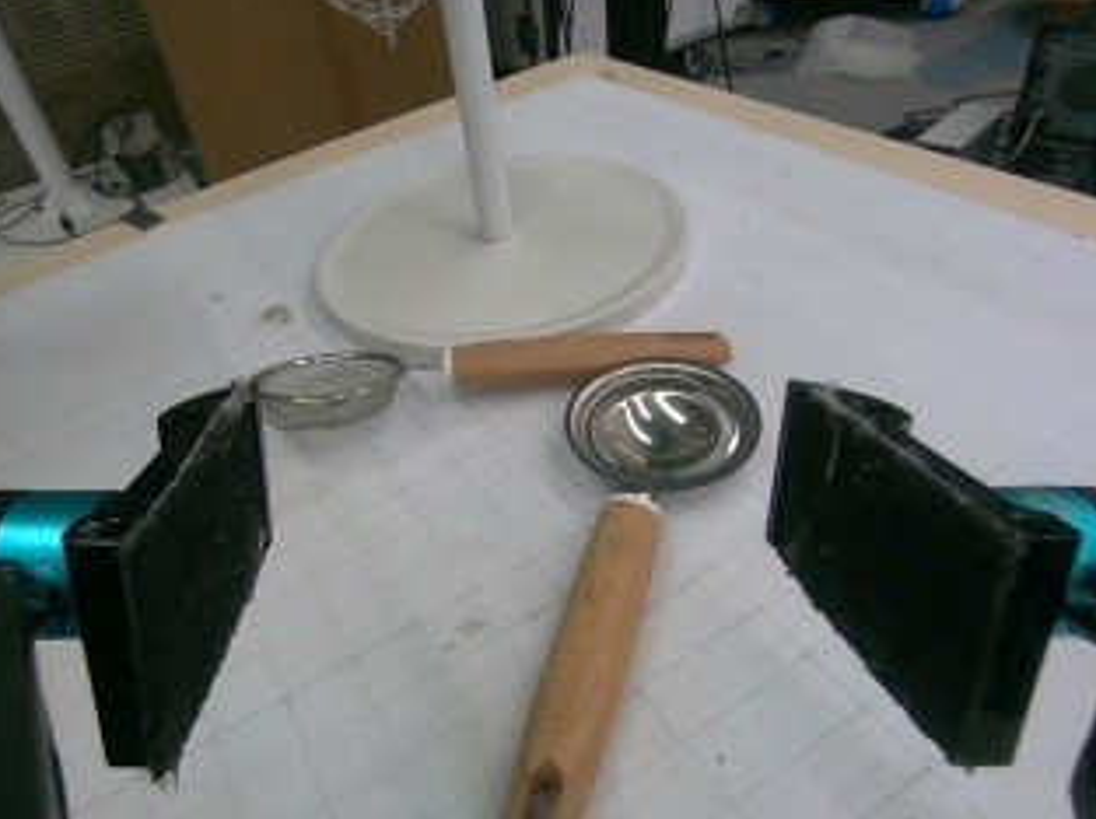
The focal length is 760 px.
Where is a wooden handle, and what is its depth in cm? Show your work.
Pixel: (558, 358)
Endpoints: (449, 369), (729, 346)
Span in the image = √((729 − 449)² + (369 − 346)²) = 281 px
True span ≈ 11.7 cm
Distance from the camera = focal length × true span / span in the image = 760 × 11.7 / 281 = 31.6 cm
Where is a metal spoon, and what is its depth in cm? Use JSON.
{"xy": [667, 418], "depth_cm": 29.0}
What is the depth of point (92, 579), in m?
0.066
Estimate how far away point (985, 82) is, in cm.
184.4
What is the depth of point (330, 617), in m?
0.263
